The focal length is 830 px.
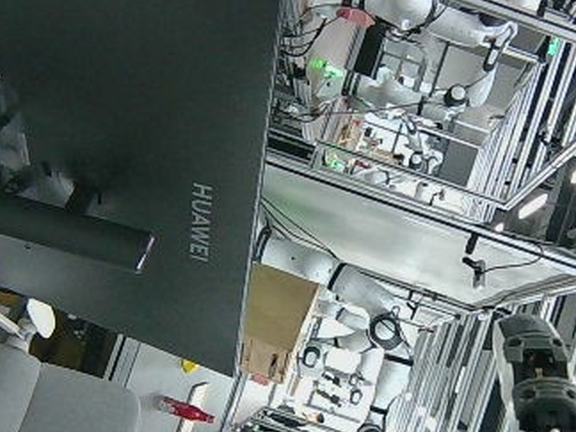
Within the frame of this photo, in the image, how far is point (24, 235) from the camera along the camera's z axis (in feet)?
2.493

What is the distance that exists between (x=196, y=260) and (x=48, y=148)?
0.171 metres

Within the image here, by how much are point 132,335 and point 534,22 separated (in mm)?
1677

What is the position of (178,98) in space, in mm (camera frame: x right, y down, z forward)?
(-88, -95, 705)

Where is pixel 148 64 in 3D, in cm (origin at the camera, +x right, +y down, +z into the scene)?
(-11.0, -12.0, 69.3)

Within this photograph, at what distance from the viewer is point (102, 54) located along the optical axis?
0.705m

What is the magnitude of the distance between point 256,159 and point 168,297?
256 millimetres

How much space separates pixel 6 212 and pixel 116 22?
7.98 inches

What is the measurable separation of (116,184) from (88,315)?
255 millimetres

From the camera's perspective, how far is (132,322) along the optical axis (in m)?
0.971

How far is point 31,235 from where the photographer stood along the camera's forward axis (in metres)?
0.759

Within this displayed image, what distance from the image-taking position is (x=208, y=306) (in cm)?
89.6

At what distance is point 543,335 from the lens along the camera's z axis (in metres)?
0.207

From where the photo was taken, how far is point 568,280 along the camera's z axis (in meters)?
2.352

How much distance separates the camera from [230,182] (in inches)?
29.51

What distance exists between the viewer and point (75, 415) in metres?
1.902

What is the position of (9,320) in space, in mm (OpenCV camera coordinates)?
(-629, 241, 1940)
